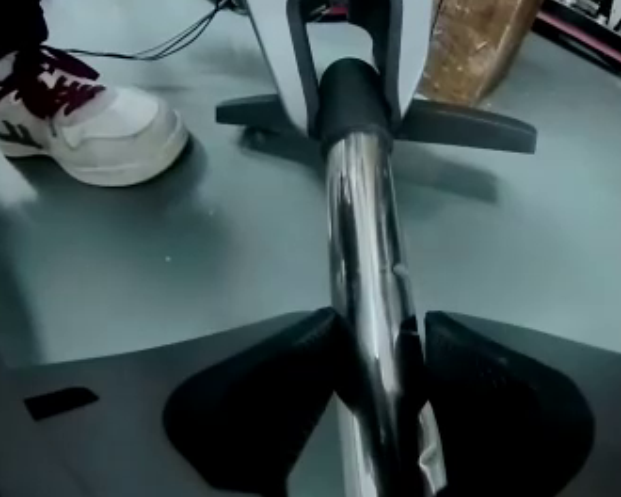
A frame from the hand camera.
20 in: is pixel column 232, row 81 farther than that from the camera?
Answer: no
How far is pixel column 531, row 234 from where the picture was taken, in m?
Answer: 0.213
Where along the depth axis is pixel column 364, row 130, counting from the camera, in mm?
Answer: 124
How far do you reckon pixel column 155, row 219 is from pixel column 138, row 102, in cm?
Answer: 10.8
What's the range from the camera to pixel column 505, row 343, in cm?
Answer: 6.4
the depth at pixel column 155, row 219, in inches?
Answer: 9.3
